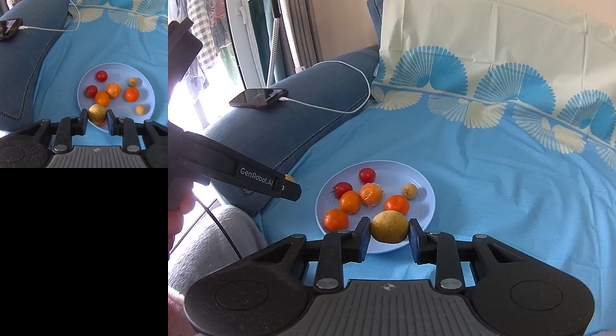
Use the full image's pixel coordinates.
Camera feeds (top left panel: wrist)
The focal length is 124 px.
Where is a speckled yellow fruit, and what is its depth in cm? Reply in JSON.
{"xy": [97, 116], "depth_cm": 13.1}
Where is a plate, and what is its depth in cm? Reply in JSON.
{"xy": [149, 90], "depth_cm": 31.0}
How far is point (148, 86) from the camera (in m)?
0.316
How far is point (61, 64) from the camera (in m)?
0.366
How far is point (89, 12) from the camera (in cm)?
54.1
